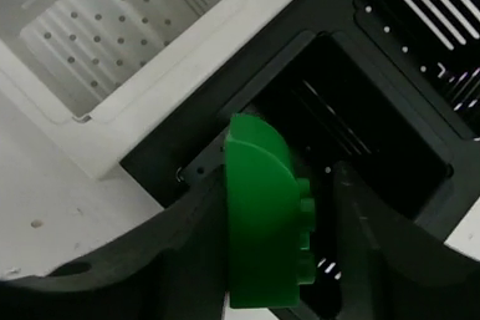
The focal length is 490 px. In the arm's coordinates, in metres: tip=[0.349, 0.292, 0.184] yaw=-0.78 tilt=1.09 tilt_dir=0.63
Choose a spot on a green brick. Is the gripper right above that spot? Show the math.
Green brick: pixel (263, 219)
Where the gripper would land: (285, 174)
Error right in the picture ≈ -0.011 m
Error up in the picture ≈ -0.013 m
Picture right, in the arm's axes = (cos(yaw), sin(yaw)) = (cos(-0.78), sin(-0.78)) = (0.711, -0.703)
Picture up, in the arm's axes = (-sin(yaw), cos(yaw)) = (0.703, 0.711)
Move = error right * picture right + error up * picture up = -0.011 * (0.711, -0.703) + (-0.013) * (0.703, 0.711) = (-0.017, -0.002) m
Goal = tip + move = (0.349, 0.292) + (-0.017, -0.002) = (0.332, 0.290) m
Distance to move = sqrt((-0.017)^2 + (-0.002)^2) = 0.017 m
Lined up (within 0.02 m)? 0.017 < 0.02, so yes
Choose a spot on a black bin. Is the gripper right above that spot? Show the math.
Black bin: pixel (331, 20)
Where the gripper would land: (285, 174)
Error right in the picture ≈ 0.023 m
Error up in the picture ≈ 0.059 m
Picture right, in the arm's axes = (cos(yaw), sin(yaw)) = (cos(-0.78), sin(-0.78)) = (0.711, -0.703)
Picture up, in the arm's axes = (-sin(yaw), cos(yaw)) = (0.703, 0.711)
Move = error right * picture right + error up * picture up = 0.023 * (0.711, -0.703) + 0.059 * (0.703, 0.711) = (0.058, 0.026) m
Goal = tip + move = (0.349, 0.292) + (0.058, 0.026) = (0.407, 0.318) m
Distance to move = sqrt(0.058^2 + 0.026^2) = 0.064 m
Lined up (within 0.02 m)? 0.064 >= 0.02, so no
